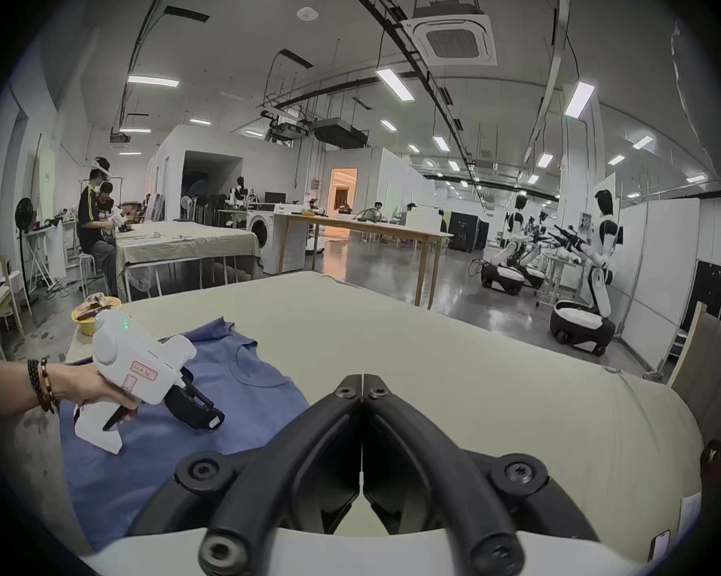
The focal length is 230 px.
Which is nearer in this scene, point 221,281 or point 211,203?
point 221,281

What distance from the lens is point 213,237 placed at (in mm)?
1507

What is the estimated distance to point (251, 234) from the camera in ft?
5.979

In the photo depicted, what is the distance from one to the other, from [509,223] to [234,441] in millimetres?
3754

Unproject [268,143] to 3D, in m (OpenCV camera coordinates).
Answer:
(-3.035, -4.713, 6.163)

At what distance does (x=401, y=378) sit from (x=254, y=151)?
7849mm

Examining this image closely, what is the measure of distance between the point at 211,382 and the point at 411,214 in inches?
71.10

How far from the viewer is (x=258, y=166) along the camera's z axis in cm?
616.3

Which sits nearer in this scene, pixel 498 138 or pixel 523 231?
pixel 523 231

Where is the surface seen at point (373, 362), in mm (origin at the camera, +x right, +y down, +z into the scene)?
(31, 183, 542)

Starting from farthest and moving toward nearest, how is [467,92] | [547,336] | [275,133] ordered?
[275,133]
[467,92]
[547,336]

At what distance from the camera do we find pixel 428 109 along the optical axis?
559.1cm

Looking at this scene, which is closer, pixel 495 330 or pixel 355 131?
pixel 495 330

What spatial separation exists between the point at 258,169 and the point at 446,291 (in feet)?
21.784

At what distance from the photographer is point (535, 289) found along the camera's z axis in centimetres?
352.8

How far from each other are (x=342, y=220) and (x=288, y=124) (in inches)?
250.75

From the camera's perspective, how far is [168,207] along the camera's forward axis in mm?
4439

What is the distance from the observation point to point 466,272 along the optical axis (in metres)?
4.279

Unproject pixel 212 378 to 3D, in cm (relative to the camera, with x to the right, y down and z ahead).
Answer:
(-30.2, 18.8, 38.5)

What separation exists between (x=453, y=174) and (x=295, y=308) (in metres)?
8.452

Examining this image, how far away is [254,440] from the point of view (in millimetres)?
283

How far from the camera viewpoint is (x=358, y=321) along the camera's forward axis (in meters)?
0.752

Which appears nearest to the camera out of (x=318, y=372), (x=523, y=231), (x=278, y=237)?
(x=318, y=372)
